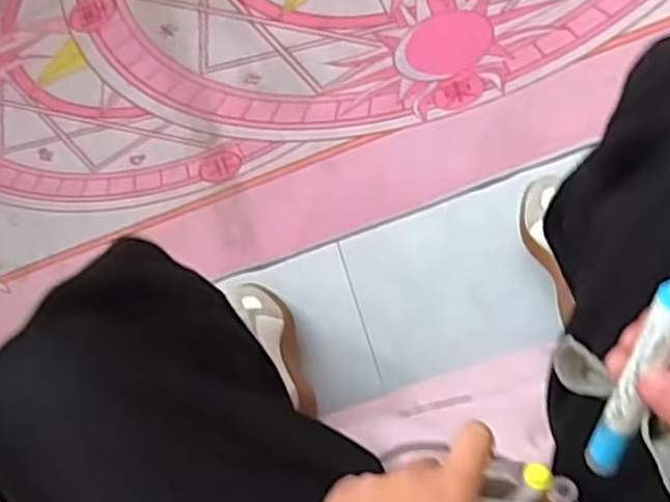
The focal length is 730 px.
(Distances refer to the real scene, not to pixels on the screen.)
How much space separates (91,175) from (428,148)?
45.6 centimetres

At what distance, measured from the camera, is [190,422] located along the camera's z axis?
432mm

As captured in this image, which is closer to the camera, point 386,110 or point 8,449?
point 8,449

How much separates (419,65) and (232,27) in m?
0.248

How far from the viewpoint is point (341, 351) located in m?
0.989

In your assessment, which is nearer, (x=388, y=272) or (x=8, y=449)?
(x=8, y=449)

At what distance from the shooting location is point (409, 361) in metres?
0.977

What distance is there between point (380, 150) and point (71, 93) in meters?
0.422

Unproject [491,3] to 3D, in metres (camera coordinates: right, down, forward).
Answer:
(0.195, -0.307, 0.954)

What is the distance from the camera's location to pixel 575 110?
96.2cm

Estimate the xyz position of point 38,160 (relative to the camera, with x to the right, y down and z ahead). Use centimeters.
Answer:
(-40.5, -12.2, 101.2)

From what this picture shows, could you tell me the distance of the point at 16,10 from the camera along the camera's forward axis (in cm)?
101.2

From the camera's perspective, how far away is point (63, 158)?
3.315 ft

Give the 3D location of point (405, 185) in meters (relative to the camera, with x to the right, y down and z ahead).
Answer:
(0.092, -0.085, 0.981)

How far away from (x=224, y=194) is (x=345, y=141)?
0.569ft

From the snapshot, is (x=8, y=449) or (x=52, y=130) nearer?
(x=8, y=449)

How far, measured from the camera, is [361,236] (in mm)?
979

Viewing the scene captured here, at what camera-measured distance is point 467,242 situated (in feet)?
3.138

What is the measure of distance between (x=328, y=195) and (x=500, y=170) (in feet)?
0.740

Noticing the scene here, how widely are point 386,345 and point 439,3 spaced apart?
0.444 meters

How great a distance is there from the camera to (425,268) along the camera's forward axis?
0.973 metres
